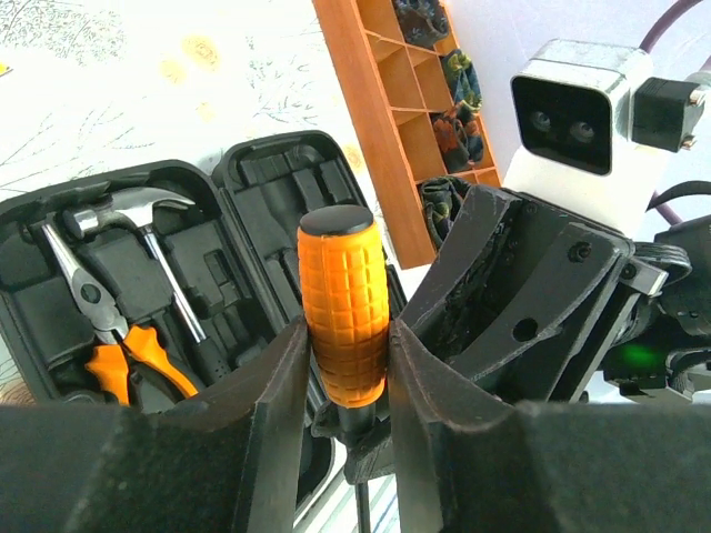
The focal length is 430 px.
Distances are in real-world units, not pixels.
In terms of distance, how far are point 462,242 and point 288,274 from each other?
0.20 meters

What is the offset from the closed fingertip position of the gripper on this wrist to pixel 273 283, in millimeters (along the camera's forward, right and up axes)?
(181, -61, 10)

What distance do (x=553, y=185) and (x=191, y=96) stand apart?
28.4 cm

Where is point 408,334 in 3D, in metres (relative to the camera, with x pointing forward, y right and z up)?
(0.124, 0.014, -0.018)

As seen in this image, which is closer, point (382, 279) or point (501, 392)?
point (382, 279)

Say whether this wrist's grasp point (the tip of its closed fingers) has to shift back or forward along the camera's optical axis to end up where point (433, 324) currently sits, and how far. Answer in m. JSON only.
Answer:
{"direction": "forward", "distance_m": 0.022}

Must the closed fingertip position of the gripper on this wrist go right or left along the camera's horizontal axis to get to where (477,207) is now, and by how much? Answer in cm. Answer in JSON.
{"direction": "right", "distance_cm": 5.3}

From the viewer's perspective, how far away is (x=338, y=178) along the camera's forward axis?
41.1 centimetres

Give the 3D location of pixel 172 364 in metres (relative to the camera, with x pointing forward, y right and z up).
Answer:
(0.261, -0.113, -0.056)

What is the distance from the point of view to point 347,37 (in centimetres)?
46.4

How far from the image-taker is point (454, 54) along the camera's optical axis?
57.4 centimetres

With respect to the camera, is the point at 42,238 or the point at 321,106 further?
the point at 321,106

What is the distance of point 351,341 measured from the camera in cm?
12.7

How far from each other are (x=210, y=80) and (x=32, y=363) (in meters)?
0.25

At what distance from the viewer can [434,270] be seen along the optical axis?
0.595 feet

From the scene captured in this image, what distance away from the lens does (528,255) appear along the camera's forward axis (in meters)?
0.17

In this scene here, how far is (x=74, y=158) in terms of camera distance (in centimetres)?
26.6

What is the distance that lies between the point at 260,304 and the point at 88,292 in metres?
0.11

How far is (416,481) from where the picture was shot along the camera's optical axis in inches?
2.80

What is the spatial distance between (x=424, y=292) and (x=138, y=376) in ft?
0.60

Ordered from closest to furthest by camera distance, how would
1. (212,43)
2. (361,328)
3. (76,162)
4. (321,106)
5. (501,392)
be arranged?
(361,328) → (501,392) → (76,162) → (212,43) → (321,106)

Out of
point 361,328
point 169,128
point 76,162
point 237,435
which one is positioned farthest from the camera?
point 169,128

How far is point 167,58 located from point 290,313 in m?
0.22

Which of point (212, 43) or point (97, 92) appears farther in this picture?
point (212, 43)

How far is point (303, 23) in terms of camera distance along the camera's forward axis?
0.46 metres

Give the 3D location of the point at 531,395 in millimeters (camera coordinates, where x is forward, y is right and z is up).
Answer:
(166, 67, -48)

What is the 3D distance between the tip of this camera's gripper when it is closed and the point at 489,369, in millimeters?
52
